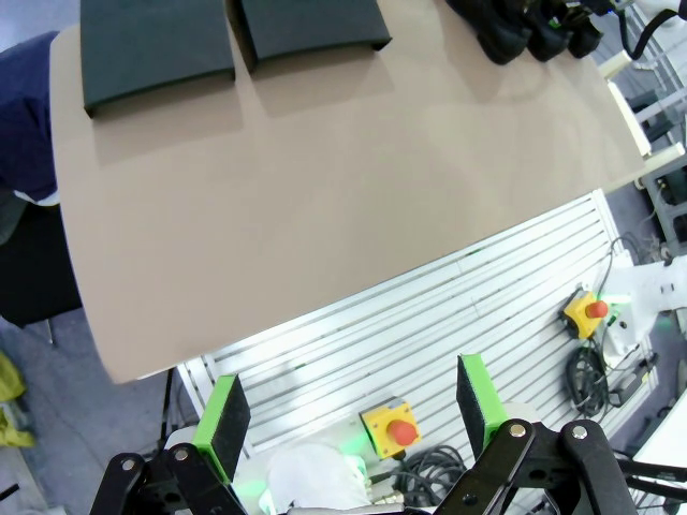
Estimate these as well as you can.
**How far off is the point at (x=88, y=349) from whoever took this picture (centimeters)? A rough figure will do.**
118

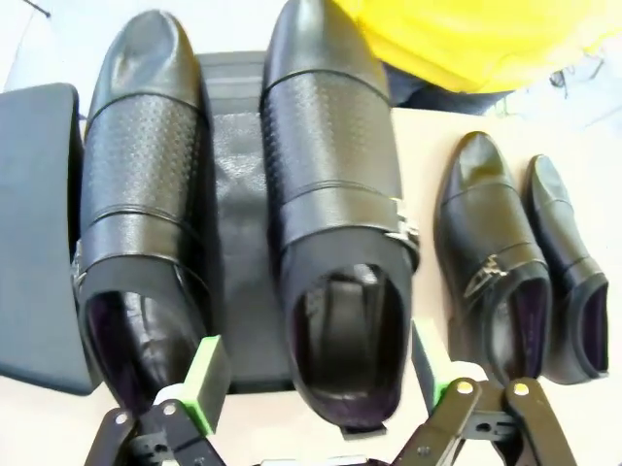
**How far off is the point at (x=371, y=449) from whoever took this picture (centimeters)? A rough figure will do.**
32

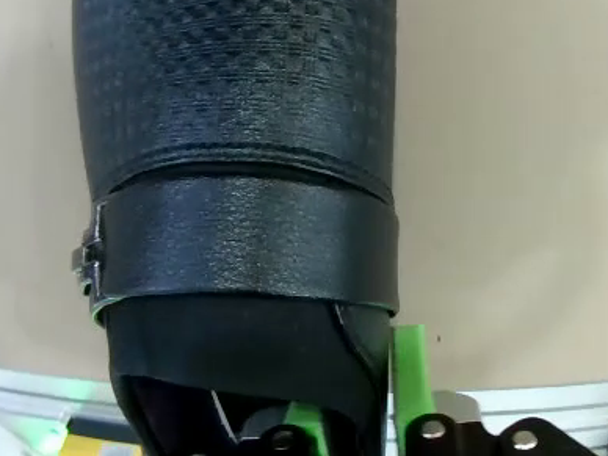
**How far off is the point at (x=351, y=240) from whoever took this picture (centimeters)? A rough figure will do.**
11

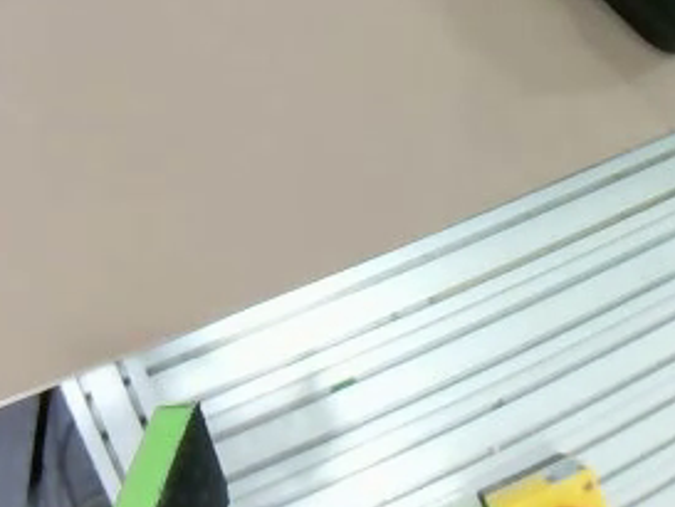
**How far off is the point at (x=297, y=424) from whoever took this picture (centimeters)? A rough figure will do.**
64

